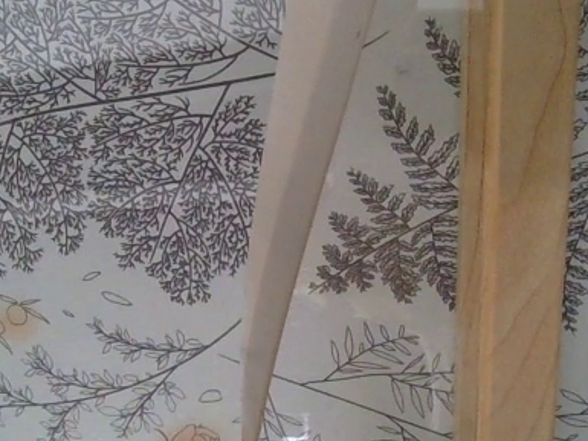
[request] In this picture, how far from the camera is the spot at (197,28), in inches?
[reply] 5.9 in.
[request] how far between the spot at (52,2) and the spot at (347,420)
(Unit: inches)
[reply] 5.4 in.
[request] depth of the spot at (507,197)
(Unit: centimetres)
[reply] 13.1 cm.
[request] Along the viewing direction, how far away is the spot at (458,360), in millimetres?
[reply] 158 mm.
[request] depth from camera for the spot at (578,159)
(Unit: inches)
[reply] 5.7 in.
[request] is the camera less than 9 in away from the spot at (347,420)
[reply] Yes.
